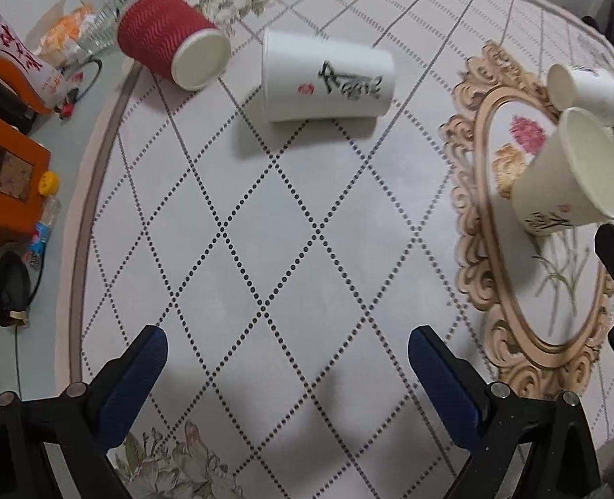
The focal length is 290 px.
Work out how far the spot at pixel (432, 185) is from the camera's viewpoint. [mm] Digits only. 199
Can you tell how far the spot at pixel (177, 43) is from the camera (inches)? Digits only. 7.0
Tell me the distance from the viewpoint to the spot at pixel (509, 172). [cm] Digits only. 19.6
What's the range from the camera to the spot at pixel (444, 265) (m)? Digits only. 0.187
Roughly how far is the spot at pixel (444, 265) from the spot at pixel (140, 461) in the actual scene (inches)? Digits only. 11.4
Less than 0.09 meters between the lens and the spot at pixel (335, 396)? nope
